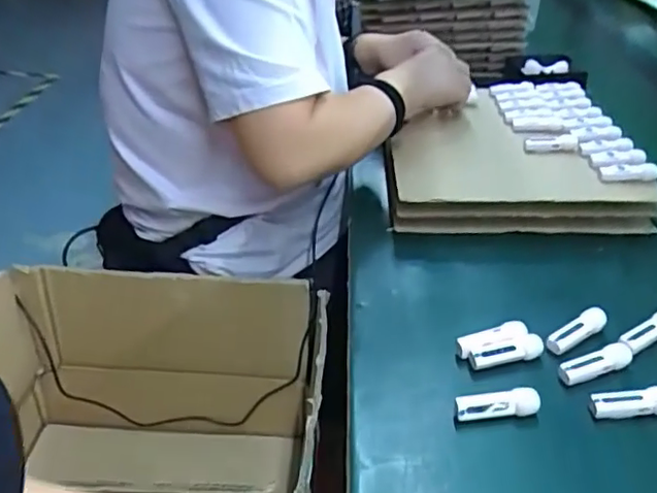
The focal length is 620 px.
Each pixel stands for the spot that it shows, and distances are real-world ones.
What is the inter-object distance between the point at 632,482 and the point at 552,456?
0.054 m

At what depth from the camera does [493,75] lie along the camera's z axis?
111.4cm

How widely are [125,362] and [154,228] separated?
180 mm

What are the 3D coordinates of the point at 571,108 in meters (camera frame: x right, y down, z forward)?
(0.331, -0.187, 0.830)

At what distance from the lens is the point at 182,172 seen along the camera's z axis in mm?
765

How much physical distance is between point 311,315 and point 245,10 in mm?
357

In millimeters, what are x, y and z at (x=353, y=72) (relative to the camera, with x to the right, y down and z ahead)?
(41, -284, 1017)

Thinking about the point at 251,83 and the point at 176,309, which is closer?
the point at 251,83

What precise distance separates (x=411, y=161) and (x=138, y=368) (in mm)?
444

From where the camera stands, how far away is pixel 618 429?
45.6cm

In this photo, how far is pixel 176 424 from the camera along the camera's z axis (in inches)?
34.23

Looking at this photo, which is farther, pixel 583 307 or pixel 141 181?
pixel 141 181

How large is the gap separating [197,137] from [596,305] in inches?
18.22

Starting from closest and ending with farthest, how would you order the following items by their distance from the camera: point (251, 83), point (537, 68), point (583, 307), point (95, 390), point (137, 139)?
1. point (583, 307)
2. point (251, 83)
3. point (137, 139)
4. point (95, 390)
5. point (537, 68)

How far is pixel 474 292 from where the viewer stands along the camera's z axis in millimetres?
587

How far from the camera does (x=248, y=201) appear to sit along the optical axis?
77.1 cm

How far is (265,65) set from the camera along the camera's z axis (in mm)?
602

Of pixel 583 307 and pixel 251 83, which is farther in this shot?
pixel 251 83

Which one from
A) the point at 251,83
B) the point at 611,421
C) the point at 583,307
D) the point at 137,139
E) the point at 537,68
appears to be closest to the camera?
the point at 611,421

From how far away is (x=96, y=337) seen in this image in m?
0.812

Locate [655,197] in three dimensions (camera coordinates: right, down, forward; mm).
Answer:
(353, -53, 654)

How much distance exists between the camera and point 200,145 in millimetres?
725

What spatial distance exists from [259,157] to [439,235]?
21.4 cm
